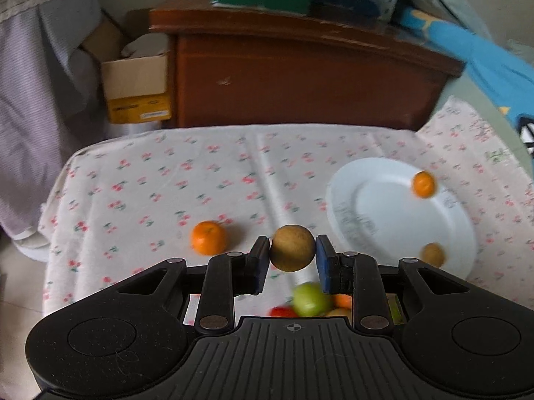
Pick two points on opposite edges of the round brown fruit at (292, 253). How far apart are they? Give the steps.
True size ≈ 2.5 cm
Endpoints: (292, 224), (292, 272)
Size in the image = 272 − 224 = 48 px
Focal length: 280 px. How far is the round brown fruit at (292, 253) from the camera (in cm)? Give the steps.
Depth = focal length × true size ÷ size in the image = 280 × 2.5 ÷ 48 = 14.6 cm
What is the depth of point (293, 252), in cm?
13.5
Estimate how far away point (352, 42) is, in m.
0.325
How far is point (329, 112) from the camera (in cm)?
42.0
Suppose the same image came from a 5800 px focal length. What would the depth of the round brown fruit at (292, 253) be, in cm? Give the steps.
Depth = focal length × true size ÷ size in the image = 5800 × 2.5 ÷ 48 = 302.1 cm
